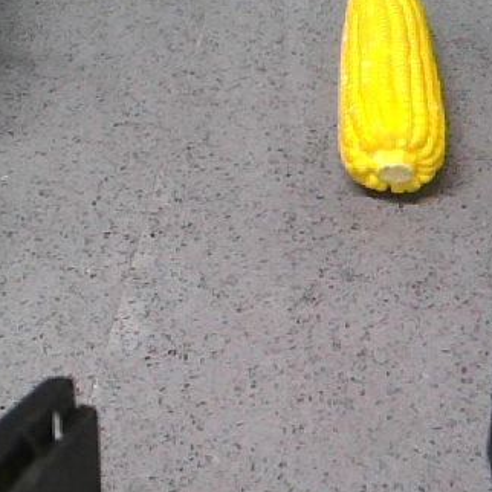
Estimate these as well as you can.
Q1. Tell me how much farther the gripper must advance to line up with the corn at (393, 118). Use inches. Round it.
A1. 10 inches.

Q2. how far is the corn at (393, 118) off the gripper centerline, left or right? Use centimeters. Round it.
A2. 5 centimeters to the right.

